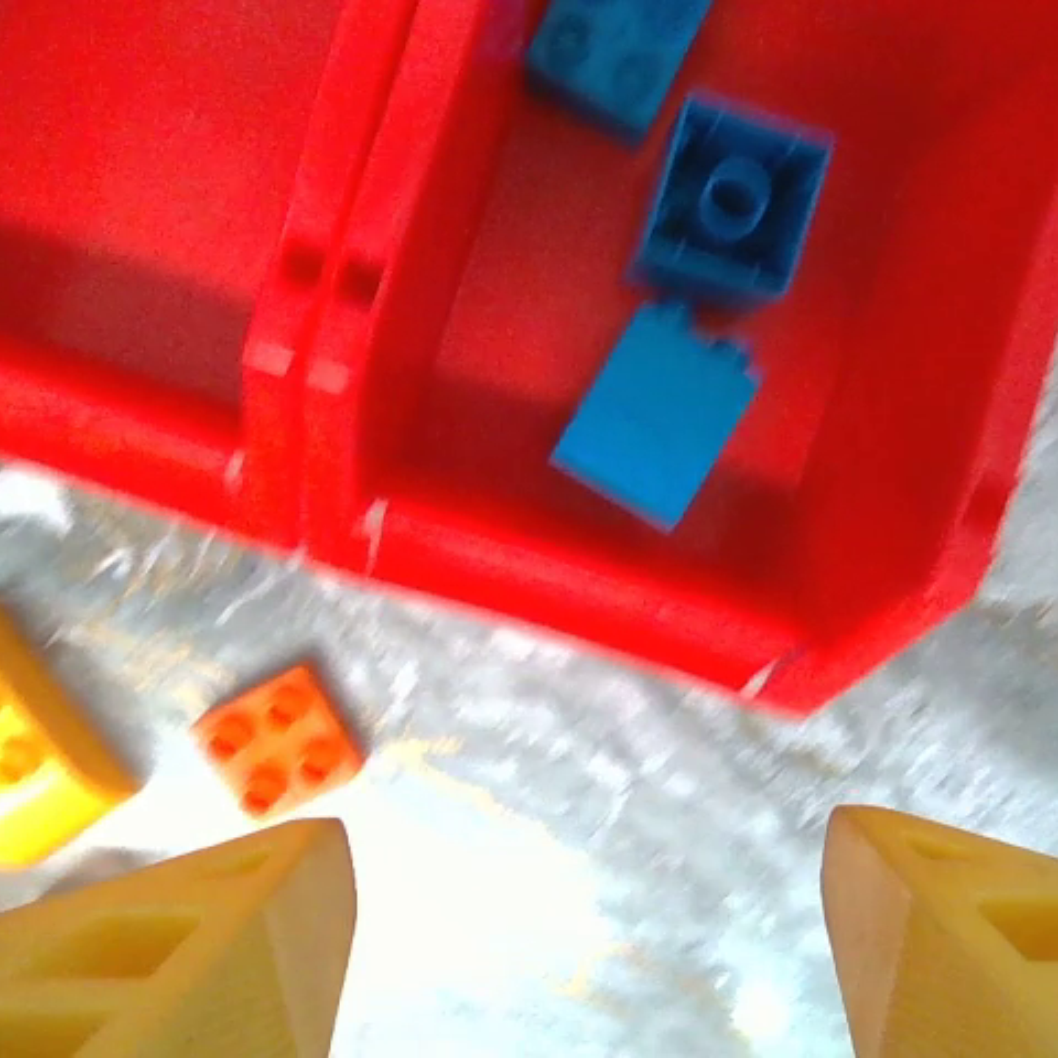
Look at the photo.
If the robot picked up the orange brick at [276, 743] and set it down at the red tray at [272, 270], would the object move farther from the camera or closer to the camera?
closer
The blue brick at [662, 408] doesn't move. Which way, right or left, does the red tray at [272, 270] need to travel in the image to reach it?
right
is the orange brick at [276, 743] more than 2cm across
yes
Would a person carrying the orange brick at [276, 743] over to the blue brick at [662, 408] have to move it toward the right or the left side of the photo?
right
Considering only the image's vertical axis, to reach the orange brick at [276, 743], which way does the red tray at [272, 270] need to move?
down
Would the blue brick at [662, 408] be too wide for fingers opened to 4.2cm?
no
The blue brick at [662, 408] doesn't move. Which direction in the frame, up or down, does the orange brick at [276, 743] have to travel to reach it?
up
